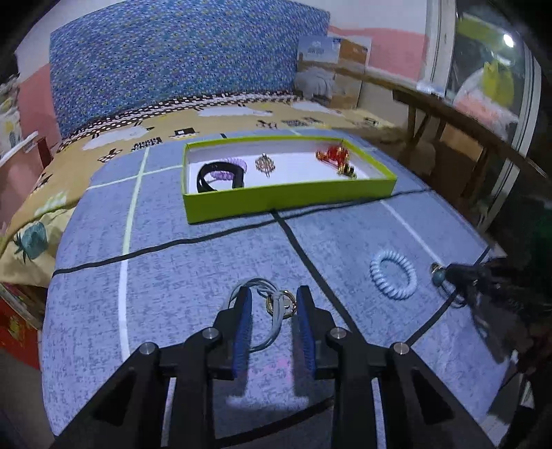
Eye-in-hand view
Operator: What's the depth of the spot at pixel [176, 327] in this frame, in inches?
Robot: 5.0 inches.
Operator: Report the depth value at the spot at pixel [297, 277]. In inches, please.
Robot: 6.6 inches.
Operator: Depth reading at the spot at pixel [421, 302], in inches?
Robot: 6.1 inches.
Operator: How far off is the spot at pixel [251, 392] from whoever took this picture, in inches?
Robot: 4.0 inches.
Operator: What distance is the spot at pixel [274, 213] from the camera at, in inches?
Robot: 8.7 inches.
Operator: Give the depth of the spot at pixel [410, 116] relative to the camera. In inches, please.
Robot: 24.4 inches.
